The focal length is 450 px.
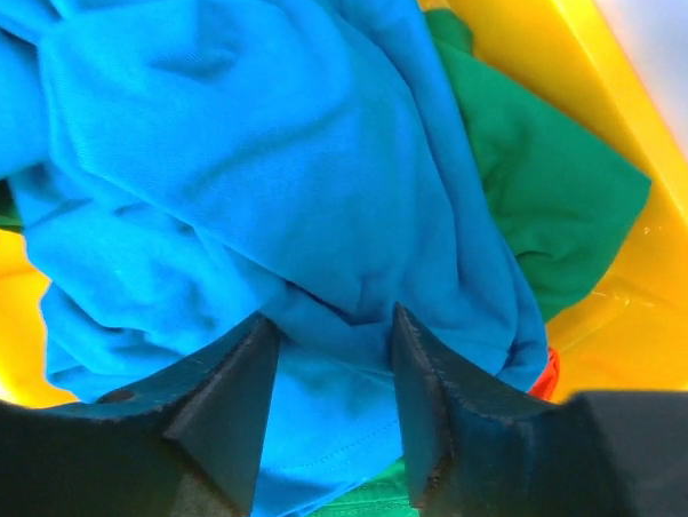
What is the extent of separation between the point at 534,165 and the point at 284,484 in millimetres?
150

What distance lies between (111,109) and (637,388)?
19.7 centimetres

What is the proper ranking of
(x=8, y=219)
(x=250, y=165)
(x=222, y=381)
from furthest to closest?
(x=8, y=219)
(x=250, y=165)
(x=222, y=381)

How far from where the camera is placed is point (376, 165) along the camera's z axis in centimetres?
13.0

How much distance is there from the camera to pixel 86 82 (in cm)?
9.4

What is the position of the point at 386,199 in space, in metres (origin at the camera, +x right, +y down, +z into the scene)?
(0.013, -0.018, 0.135)

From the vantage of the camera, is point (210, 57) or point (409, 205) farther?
point (409, 205)

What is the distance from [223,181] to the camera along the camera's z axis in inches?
4.19

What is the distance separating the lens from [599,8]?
0.469 ft

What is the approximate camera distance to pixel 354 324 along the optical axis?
5.59 inches

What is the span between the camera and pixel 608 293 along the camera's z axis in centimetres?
20.2

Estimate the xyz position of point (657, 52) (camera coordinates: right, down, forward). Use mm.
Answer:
(102, -67, 143)

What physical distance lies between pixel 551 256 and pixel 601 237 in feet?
0.06

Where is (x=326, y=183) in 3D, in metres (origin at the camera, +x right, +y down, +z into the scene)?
(-0.005, -0.020, 0.121)

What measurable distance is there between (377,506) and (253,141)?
0.15 meters

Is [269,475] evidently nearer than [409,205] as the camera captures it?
No

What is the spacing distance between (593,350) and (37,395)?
8.86 inches

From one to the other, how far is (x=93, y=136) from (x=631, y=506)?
0.343ft

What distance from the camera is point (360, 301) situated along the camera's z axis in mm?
140

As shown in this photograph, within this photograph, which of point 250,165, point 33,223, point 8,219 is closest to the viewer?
point 250,165

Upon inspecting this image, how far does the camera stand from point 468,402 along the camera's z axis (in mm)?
71

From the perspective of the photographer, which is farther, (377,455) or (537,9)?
(377,455)

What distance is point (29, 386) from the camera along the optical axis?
161mm
